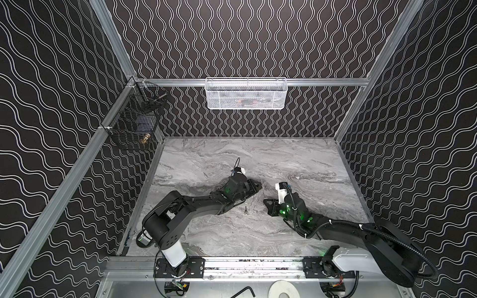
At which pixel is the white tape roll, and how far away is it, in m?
(280, 286), 0.714 m
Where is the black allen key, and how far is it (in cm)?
(249, 287), 71.4 cm
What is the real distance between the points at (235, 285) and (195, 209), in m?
0.425
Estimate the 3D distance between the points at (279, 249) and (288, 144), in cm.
64.3
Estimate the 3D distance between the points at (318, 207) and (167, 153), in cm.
91.4
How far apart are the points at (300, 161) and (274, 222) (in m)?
0.416
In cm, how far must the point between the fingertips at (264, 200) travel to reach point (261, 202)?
8.4
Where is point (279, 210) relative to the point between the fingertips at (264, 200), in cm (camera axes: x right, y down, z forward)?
4.8, 1.6, -10.7
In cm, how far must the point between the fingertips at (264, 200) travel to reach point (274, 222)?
12.2
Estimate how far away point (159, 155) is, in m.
1.152
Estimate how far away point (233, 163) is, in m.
1.102
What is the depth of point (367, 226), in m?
0.495
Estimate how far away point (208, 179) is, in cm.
103.3
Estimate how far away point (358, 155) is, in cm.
104.7
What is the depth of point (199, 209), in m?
0.529
